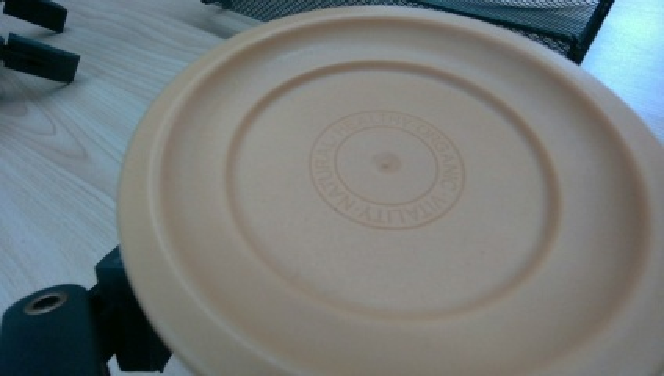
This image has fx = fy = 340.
From the viewpoint of this photo, the spot at pixel (147, 39) is 0.300 m away.
The spot at pixel (624, 90) appears at a camera distance of 0.222 m.
Of the spot at pixel (537, 39) and the spot at pixel (113, 80), the more distant from the viewpoint is the spot at pixel (113, 80).
From the lens, the spot at pixel (102, 22) is about 0.327 m away.
Of the spot at pixel (35, 254) and the spot at pixel (575, 30), the shallower in depth is the spot at pixel (35, 254).
From the spot at pixel (113, 80) to the spot at pixel (35, 254) it is 0.151 m.
Taking depth into account, the spot at pixel (624, 90) and the spot at pixel (575, 30) are 0.072 m apart.
The 3D distance between the spot at pixel (147, 39) and the spot at pixel (537, 39) comes to 0.302 m.
